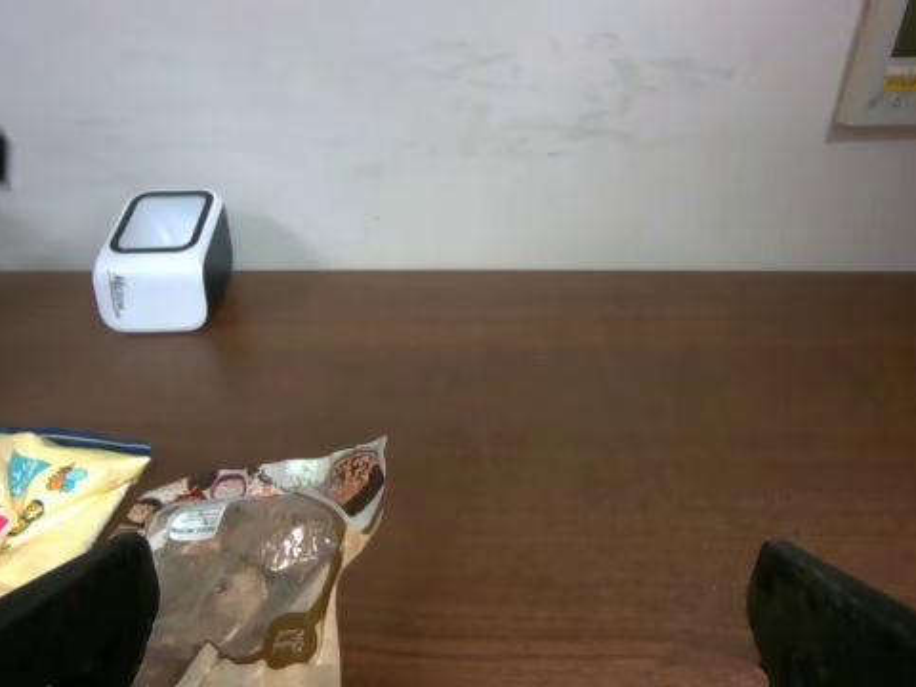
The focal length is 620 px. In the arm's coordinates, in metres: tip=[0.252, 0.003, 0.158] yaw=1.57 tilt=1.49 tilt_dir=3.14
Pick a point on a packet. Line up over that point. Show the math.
Packet: pixel (254, 533)
Spot straight below the gripper: below the picture
Gap right in the picture ≈ -0.093 m
Gap up in the picture ≈ 0.139 m
Picture right, in the arm's axes = (cos(yaw), sin(yaw)) = (cos(1.57), sin(1.57)) = (0.001, 1.000)
Picture up, in the arm's axes = (-sin(yaw), cos(yaw)) = (-1.000, 0.001)
Move = gap right × picture right + gap up × picture up = -0.093 × (0.001, 1.000) + 0.139 × (-1.000, 0.001) = (-0.139, -0.093) m
Goal = tip + move = (0.252, 0.003) + (-0.139, -0.093) = (0.113, -0.090) m
Length of the move = √((-0.139)² + (-0.093)²) = 0.167 m
Lined up before moving (within 0.02 m)? 0.167 ≥ 0.02, so no
